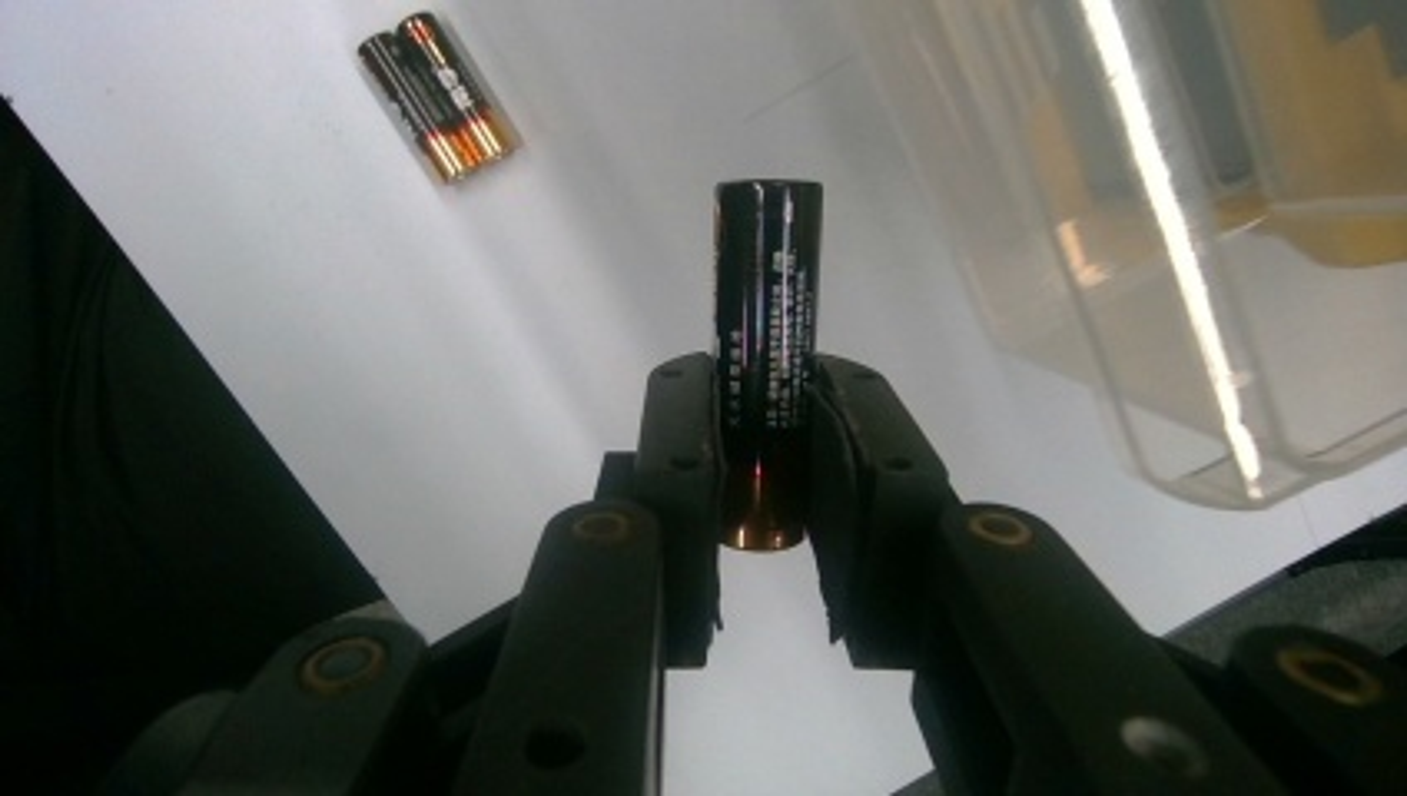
[request] What is the maximum extent of the black battery?
[reply] Lengthwise, the black battery comes in at around 5.3cm.
[request] For a two-finger grasp, how wide is the black battery?
[reply] The black battery is roughly 1.3cm across.
[request] distance camera the black battery
[reply] The estimated depth of the black battery from the camera is 9.9cm.
